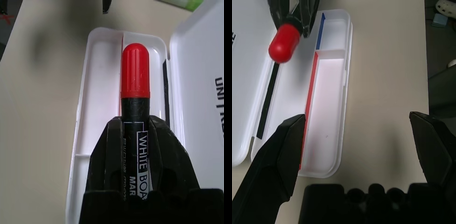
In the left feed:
Input: Tell me if the surface at (85,106) is beyond 10 inches from the camera. Yes or no?
Output: no
Input: Does the camera see the black marker at (136,70) from a shorter distance than the tray at (99,93)? Yes or no?
Output: yes
Input: Give the depth of the surface at (80,142) relative to the camera.
Output: ~6.6 inches
Input: distance from camera to the surface at (166,71)?
Output: ~7.5 inches
Input: Distance from the surface at (73,156) to the tray at (99,93)?
Output: ~2.6 inches
Input: So how far is the surface at (223,184) from the black marker at (136,70)?
Output: ~3.9 inches
Input: what depth is the surface at (55,27) at
Output: ~8.2 inches
